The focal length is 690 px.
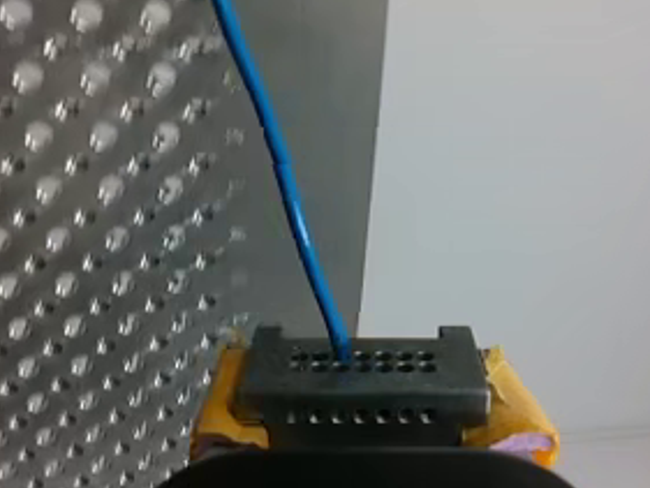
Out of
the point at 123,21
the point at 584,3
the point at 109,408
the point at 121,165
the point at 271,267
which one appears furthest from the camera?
the point at 584,3

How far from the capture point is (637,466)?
4.241 ft

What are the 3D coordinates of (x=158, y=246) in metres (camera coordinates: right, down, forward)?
(-0.061, 0.001, 0.259)

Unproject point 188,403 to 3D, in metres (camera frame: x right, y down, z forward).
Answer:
(-0.059, 0.069, 0.302)

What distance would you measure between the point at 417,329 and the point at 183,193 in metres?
0.958

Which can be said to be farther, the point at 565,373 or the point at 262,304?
the point at 565,373

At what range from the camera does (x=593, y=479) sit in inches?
49.64

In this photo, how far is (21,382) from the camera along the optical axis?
0.930 ft

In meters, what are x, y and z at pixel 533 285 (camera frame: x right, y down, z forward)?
(0.349, 0.070, 1.155)

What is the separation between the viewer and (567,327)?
121.8 cm

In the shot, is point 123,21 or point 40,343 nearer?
point 123,21

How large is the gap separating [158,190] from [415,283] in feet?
2.939

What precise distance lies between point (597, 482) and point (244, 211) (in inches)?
48.09

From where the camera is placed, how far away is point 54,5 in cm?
21.2

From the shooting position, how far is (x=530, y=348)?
123.2 cm

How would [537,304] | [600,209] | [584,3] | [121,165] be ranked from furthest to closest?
[537,304]
[600,209]
[584,3]
[121,165]

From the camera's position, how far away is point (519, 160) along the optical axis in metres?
1.022

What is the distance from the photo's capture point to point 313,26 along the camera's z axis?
225 mm

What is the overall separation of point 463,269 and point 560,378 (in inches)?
13.67

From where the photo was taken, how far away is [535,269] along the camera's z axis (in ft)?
3.728

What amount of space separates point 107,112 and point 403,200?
820 millimetres

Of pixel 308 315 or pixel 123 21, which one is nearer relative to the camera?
pixel 123 21

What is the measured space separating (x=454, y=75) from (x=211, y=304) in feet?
2.356
